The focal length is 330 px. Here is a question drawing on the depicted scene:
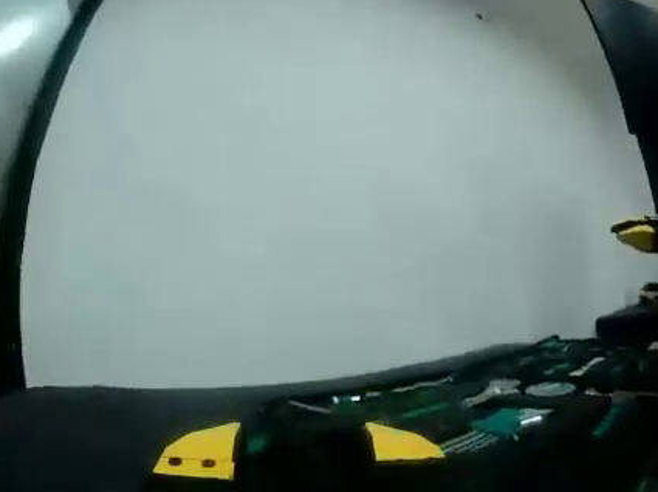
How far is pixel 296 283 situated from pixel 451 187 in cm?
50.7

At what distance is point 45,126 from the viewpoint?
520 mm

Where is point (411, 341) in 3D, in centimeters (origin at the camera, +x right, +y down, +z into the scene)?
(19.1, 21.3, 71.5)

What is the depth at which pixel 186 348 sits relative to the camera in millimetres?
553

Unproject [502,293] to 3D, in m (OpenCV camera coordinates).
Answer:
(0.503, 0.123, 0.848)

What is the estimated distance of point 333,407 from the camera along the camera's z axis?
29.3 centimetres

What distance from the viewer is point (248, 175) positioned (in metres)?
0.666

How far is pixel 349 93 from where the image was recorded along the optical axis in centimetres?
80.5

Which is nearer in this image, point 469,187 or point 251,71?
point 251,71

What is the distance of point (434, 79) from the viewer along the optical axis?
0.944 meters

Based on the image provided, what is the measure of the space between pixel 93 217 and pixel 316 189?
0.478 meters

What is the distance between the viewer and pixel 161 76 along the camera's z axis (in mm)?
648

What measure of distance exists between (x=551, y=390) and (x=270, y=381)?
1.652ft

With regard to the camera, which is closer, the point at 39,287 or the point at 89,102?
the point at 39,287

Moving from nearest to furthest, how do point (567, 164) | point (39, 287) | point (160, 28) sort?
1. point (39, 287)
2. point (160, 28)
3. point (567, 164)

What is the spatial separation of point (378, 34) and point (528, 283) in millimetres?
926

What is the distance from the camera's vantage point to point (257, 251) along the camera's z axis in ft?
2.099
